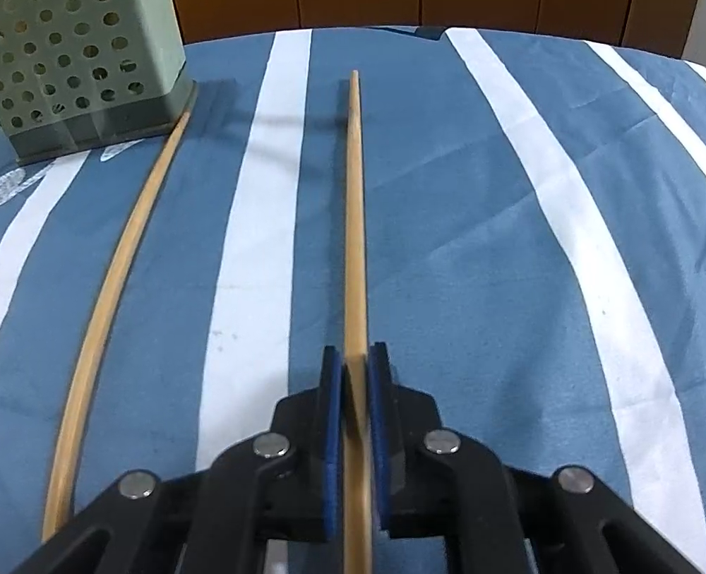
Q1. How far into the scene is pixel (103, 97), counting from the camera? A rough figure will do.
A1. Around 193 mm.

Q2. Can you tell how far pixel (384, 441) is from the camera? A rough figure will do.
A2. Around 82 mm.

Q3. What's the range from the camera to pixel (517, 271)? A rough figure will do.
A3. Around 152 mm.

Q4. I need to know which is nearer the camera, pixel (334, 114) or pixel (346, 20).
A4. Pixel (334, 114).

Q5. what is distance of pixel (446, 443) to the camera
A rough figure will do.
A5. Around 78 mm.

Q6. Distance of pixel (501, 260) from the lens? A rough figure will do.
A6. Around 155 mm.

